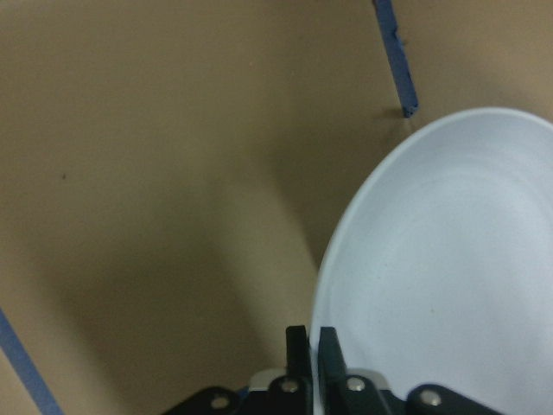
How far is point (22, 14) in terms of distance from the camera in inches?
7.26

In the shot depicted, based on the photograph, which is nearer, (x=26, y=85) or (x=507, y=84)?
(x=26, y=85)

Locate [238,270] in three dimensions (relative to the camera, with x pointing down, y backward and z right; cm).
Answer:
(3.4, -22.2, -2.2)

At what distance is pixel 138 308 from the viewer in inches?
8.54

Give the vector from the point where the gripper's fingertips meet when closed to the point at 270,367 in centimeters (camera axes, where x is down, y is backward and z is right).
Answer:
(3.5, -7.5, -1.7)

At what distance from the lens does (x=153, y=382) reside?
226 millimetres

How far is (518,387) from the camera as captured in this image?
0.739 feet

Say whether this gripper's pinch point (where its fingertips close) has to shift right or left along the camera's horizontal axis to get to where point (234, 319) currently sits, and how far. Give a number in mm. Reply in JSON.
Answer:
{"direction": "left", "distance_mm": 37}

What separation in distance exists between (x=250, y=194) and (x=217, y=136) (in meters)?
0.035

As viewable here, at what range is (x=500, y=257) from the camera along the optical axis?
0.732ft

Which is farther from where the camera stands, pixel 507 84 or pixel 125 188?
pixel 507 84

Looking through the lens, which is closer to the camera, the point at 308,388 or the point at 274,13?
the point at 308,388

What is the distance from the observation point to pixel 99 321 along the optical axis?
0.704 ft

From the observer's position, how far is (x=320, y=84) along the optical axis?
211 millimetres

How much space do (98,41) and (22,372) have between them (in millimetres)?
176

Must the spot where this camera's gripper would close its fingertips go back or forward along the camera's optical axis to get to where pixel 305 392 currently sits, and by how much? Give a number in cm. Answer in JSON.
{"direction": "back", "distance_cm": 4.9}

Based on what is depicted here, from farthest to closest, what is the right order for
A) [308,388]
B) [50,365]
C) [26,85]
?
[50,365], [26,85], [308,388]

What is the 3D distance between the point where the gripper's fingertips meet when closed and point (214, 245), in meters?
0.083

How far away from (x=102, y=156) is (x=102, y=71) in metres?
0.041

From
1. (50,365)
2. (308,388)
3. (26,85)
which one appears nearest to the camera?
(308,388)

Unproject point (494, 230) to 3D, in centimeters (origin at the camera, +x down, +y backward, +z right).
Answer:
(1.2, -22.5, 12.1)

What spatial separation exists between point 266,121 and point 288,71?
1.10 inches

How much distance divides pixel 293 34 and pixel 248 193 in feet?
0.279

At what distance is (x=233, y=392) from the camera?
11.1 cm

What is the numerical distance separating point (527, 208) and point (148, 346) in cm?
22.8

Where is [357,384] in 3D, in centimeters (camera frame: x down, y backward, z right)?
(4.9, -11.3, 2.2)

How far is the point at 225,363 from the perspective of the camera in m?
0.231
